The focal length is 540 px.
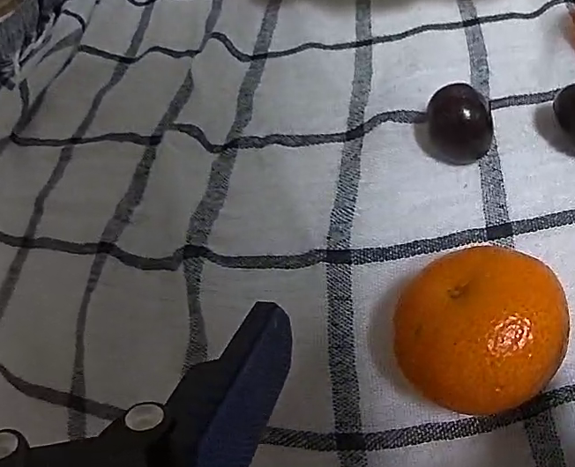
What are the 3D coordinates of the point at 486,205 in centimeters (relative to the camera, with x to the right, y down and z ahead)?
(6.9, -0.9, 17.9)

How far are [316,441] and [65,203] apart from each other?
15.4 cm

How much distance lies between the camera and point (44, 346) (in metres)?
0.194

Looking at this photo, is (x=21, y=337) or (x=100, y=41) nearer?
(x=21, y=337)

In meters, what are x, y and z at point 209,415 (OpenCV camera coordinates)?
(-0.014, 0.029, 0.083)

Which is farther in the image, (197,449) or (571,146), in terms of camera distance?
(571,146)

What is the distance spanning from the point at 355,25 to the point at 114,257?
15.8cm

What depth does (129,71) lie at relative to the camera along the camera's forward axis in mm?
278

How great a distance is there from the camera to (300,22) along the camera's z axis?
0.265 metres

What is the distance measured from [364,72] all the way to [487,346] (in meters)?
0.150

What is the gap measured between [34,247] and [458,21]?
0.737 ft

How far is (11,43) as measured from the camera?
1.044 ft

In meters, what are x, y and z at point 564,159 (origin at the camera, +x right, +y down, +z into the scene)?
(0.102, -0.027, 0.181)

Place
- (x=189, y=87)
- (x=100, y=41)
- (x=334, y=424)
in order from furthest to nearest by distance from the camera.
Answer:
(x=100, y=41)
(x=189, y=87)
(x=334, y=424)

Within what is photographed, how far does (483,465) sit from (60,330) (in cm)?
15.5

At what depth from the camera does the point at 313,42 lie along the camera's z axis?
0.827 ft

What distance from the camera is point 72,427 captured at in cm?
17.3

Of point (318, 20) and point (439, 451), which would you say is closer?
point (439, 451)

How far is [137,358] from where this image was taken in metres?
0.180

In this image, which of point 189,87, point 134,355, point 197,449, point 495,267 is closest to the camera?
point 197,449

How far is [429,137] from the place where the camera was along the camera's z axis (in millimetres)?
201

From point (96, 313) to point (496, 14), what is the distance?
225mm

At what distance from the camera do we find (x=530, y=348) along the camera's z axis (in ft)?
0.390
